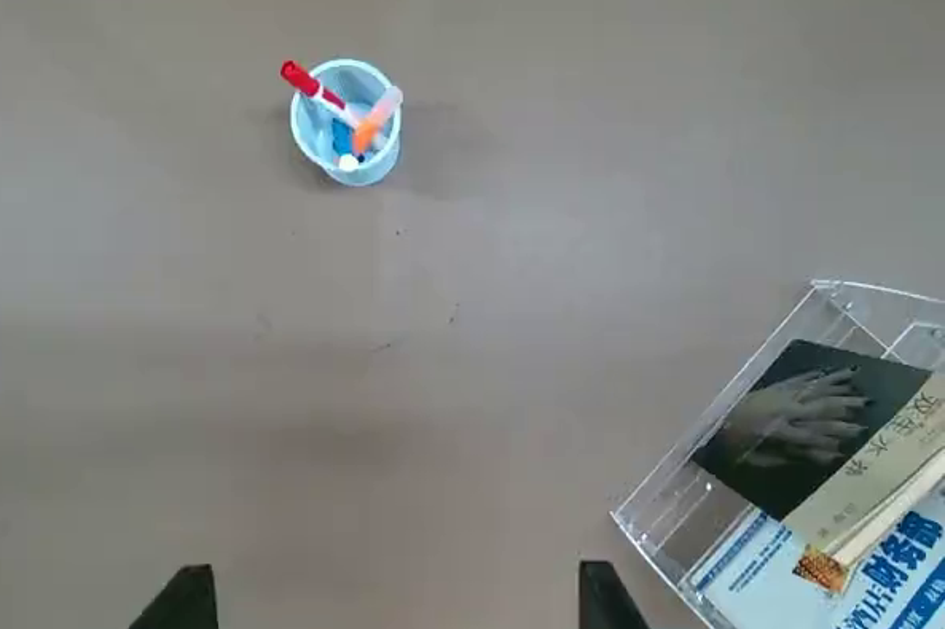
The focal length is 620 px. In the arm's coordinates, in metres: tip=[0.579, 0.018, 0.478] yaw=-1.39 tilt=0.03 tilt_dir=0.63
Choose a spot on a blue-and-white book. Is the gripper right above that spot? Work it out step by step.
Blue-and-white book: at (853, 621)
Where the gripper would land: (435, 361)
Offset right in the image ≈ 0.295 m
Offset up in the image ≈ -0.164 m
Image right, in the arm's axes = (cos(yaw), sin(yaw)) = (cos(-1.39), sin(-1.39)) = (0.180, -0.984)
Image up, in the arm's axes = (-sin(yaw), cos(yaw)) = (0.984, 0.180)
Move = offset right × image right + offset up × image up = 0.295 × (0.180, -0.984) + (-0.164) × (0.984, 0.180) = (-0.108, -0.320) m
New position = tip + move = (0.579, 0.018) + (-0.108, -0.320) = (0.471, -0.302) m
Distance to move = √((-0.108)² + (-0.320)²) = 0.338 m
Lined up (within 0.02 m)? 0.338 ≥ 0.02, so no
